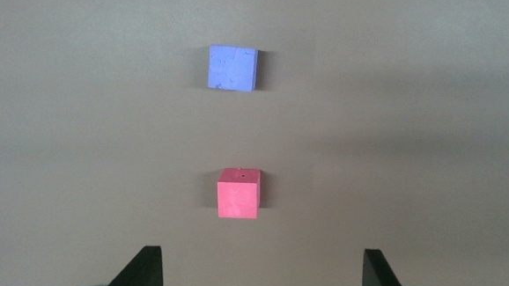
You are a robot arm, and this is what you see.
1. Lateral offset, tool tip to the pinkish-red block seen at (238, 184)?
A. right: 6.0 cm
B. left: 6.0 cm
B
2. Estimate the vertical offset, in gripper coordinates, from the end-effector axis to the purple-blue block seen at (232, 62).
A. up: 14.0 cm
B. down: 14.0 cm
A
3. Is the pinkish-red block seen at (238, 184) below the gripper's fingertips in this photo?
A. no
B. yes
A
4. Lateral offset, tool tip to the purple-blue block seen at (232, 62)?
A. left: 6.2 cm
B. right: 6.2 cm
A
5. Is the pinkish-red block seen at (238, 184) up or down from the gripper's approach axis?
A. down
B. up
A
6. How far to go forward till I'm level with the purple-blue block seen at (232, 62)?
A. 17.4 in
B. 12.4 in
B
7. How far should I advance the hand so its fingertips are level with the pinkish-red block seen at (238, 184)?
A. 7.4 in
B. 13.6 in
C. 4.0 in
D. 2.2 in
B
